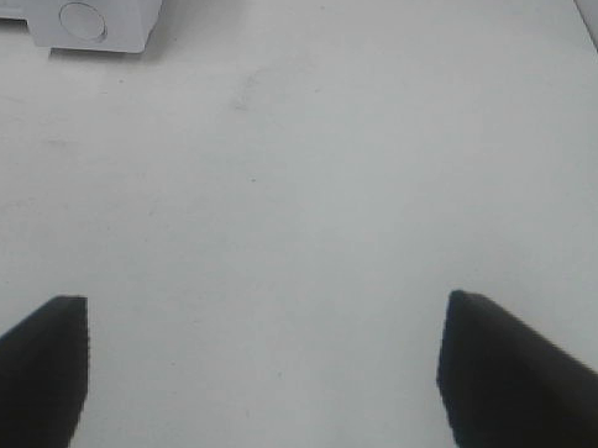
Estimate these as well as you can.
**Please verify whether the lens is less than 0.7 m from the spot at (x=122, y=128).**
Yes

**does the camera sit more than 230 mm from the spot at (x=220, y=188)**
Yes

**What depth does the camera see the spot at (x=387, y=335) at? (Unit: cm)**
Approximately 38.9 cm

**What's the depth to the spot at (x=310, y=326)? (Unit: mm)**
Approximately 389 mm

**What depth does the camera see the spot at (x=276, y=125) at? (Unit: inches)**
Approximately 19.1 in

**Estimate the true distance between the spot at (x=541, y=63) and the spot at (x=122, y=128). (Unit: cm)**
Approximately 36.6 cm

